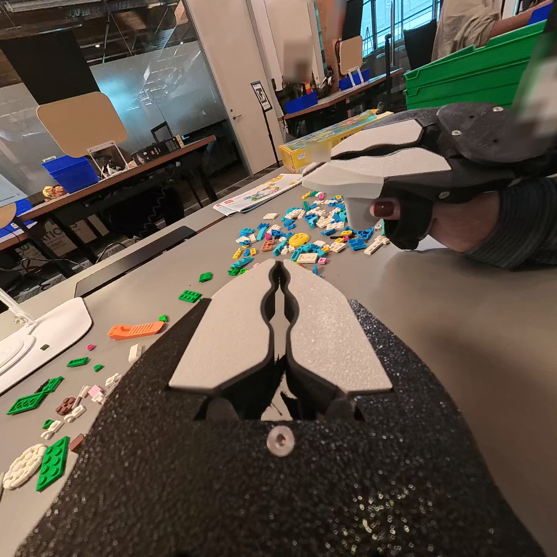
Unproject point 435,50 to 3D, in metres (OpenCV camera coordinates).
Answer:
(0.947, -1.377, 1.409)

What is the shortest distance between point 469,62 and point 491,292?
429 mm

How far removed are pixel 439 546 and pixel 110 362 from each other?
0.308 metres

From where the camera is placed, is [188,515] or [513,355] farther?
[513,355]

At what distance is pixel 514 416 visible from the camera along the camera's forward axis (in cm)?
12.2

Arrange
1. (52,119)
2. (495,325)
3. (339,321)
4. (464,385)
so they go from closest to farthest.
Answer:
(339,321), (464,385), (495,325), (52,119)

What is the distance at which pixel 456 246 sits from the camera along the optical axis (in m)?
0.204

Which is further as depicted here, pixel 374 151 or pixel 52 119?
pixel 52 119

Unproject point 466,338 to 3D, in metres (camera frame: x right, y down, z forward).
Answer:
(0.129, 0.041, 0.160)

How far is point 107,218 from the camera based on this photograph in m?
1.480

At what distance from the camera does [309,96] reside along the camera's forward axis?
7.315ft

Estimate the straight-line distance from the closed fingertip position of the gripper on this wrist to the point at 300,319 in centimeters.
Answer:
6.3

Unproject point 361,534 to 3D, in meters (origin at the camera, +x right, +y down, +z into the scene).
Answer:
(0.014, 0.042, 0.038)

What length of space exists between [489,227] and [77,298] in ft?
1.896

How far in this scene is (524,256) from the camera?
0.175m

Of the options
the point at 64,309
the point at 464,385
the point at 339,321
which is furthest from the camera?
the point at 64,309

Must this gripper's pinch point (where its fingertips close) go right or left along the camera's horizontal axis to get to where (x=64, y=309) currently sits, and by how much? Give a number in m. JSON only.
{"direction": "left", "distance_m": 0.362}

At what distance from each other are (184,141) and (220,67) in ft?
3.915

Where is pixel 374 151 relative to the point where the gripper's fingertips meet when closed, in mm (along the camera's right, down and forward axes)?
(69, -81, 23)

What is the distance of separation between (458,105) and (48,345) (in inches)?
20.22

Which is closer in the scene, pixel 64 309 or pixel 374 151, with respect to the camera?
pixel 374 151

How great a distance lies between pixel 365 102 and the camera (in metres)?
2.631

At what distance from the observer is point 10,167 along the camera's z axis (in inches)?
101.96

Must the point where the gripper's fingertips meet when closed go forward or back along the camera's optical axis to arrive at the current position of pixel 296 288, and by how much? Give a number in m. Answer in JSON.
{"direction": "back", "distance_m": 0.041}

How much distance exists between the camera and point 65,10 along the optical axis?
2479mm

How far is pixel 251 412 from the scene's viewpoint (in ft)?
0.536

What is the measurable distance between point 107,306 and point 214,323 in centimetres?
37.4
